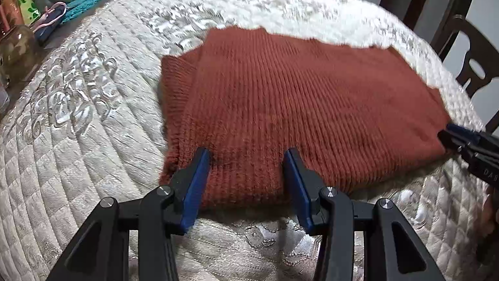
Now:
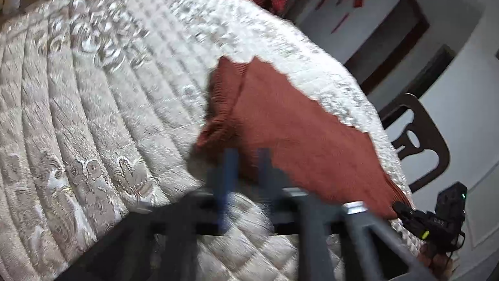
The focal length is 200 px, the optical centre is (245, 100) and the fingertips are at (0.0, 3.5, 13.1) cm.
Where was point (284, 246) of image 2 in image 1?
out of view
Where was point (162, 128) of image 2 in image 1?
[137, 194]
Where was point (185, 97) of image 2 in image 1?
[161, 140]
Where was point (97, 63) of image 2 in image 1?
[70, 133]
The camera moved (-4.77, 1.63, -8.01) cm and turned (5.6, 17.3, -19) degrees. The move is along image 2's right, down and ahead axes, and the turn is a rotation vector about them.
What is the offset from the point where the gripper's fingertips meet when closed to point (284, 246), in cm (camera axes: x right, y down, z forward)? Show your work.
In image 1: out of view, so can't triangulate
Estimated depth ≈ 13.5 cm
Right of the camera ≈ 3.3 cm
Down from the camera ≈ 12.4 cm
From the fingertips = (right, down, depth) - fingertips = (3.3, 12.4, 13.5) - (0.0, 3.5, 13.1) = (3.3, 8.9, 0.4) cm
Between the fingers? no
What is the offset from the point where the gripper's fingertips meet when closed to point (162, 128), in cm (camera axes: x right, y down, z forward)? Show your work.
In image 1: (137, 194)
Lens distortion: too large to triangulate
Estimated depth ≈ 15.5 cm
Right of the camera ≈ -6.9 cm
Down from the camera ≈ 2.3 cm
From the fingertips = (right, down, depth) - fingertips = (-6.9, 2.3, 15.5) - (0.0, 3.5, 13.1) = (-6.9, -1.2, 2.4) cm
Between the fingers? no
